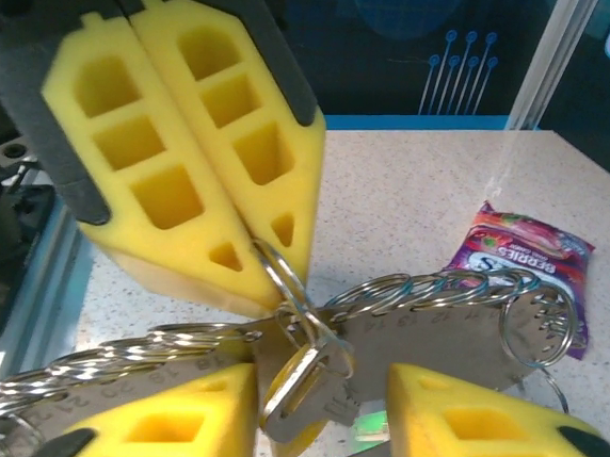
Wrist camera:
<question>Which has the lower depth value, the small flat metal key at (x=298, y=379) or the purple candy packet at (x=522, y=258)?
(a) the purple candy packet (b) the small flat metal key</question>
<answer>b</answer>
<question>Which has the lower depth value, the spot at (x=20, y=196) or the spot at (x=436, y=93)?
(a) the spot at (x=20, y=196) (b) the spot at (x=436, y=93)</question>
<answer>a</answer>
<question>Which has the lower depth value, the spot at (x=236, y=446) or the spot at (x=161, y=356)?
(a) the spot at (x=161, y=356) (b) the spot at (x=236, y=446)</question>
<answer>b</answer>
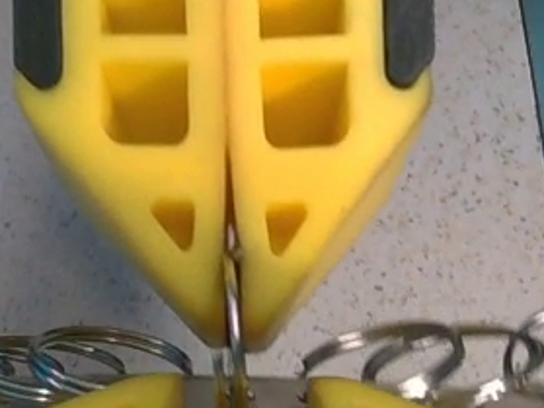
<question>Which has the lower depth value, the spot at (x=466, y=334) or the spot at (x=387, y=399)?
(a) the spot at (x=466, y=334) (b) the spot at (x=387, y=399)</question>
<answer>b</answer>
